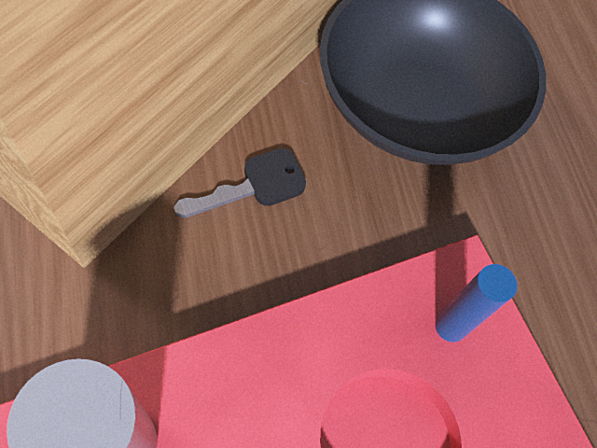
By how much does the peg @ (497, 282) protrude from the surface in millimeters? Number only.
47
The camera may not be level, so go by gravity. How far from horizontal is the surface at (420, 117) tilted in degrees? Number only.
0
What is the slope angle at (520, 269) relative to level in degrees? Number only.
0
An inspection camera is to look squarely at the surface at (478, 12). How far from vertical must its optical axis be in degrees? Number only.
65
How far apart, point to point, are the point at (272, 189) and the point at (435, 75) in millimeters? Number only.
97
